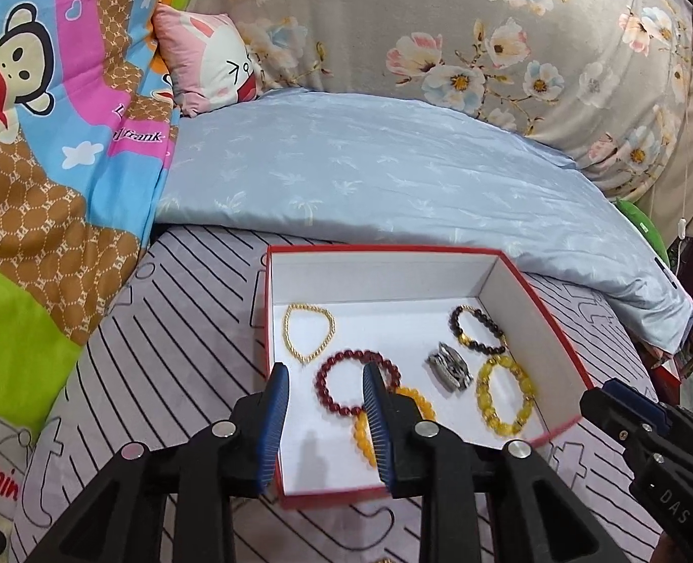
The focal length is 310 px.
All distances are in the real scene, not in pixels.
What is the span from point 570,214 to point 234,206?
661 mm

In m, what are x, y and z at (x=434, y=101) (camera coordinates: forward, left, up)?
(0.937, -0.319, 0.634)

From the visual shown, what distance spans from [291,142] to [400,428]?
0.535 metres

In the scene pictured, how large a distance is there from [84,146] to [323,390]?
0.425 m

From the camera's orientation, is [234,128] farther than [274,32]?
No

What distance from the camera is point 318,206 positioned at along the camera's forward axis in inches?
13.93

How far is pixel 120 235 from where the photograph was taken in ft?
0.931

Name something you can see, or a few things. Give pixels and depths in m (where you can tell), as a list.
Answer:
- bed (173, 345): 0.224 m
- gold chain bracelet (309, 333)
- red box (547, 315): 0.229 m
- dark red bracelet (330, 386)

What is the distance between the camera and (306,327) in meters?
0.264

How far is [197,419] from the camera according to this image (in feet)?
0.604

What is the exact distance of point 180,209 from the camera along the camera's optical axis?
32.5cm

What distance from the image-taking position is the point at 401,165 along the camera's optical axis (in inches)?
19.92

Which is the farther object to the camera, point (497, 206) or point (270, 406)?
point (497, 206)

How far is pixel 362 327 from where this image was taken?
27.4 centimetres

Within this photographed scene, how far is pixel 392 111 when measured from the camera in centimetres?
85.3

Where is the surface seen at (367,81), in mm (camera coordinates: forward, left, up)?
(898, -84, 676)

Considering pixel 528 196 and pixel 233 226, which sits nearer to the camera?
pixel 233 226

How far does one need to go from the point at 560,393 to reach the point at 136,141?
615 mm
